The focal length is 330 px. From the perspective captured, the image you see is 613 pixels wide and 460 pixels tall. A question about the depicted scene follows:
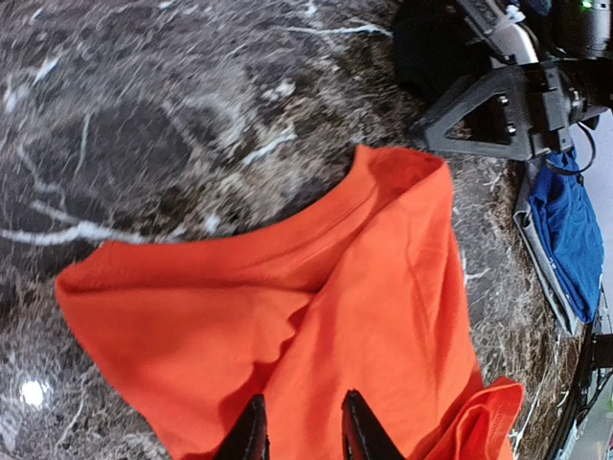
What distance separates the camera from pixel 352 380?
0.165 m

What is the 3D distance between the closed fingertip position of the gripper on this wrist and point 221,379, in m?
0.059

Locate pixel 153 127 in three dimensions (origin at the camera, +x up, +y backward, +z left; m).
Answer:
(0.057, -0.164, 0.080)

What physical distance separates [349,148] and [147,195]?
138 mm

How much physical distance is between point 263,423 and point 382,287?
0.129 meters

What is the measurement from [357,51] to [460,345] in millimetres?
251

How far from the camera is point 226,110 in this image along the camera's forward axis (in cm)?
18.7

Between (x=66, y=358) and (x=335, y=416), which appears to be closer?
(x=66, y=358)

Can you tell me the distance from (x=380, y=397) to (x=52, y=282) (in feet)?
0.619

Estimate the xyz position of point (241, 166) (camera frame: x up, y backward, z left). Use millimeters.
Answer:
(37, -183, 32)

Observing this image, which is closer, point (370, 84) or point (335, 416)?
point (335, 416)

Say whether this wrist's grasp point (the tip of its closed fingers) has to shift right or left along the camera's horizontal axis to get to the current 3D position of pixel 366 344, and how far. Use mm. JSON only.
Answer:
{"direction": "right", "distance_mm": 36}

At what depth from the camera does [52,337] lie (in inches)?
4.64

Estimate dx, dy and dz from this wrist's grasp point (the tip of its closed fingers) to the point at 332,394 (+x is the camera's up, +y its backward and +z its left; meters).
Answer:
(-0.028, -0.059, -0.015)

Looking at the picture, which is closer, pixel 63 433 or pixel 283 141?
pixel 63 433

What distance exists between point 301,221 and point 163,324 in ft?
0.300

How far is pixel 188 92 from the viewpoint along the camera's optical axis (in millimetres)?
177

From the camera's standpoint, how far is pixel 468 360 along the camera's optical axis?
19.9 cm

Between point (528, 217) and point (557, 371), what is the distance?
23.2 cm

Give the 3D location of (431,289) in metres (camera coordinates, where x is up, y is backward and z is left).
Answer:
(-0.038, -0.199, -0.086)

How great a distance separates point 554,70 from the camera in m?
0.154

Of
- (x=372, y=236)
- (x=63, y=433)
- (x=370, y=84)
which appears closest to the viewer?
(x=63, y=433)

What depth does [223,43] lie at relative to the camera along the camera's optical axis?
19.7cm

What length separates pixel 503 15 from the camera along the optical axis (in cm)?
16.6

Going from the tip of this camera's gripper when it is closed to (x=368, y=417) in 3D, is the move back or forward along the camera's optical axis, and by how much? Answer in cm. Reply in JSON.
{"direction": "back", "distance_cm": 1.9}

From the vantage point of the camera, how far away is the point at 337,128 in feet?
0.734

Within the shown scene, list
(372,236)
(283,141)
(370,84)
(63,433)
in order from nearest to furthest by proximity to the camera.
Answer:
(63,433) < (372,236) < (283,141) < (370,84)
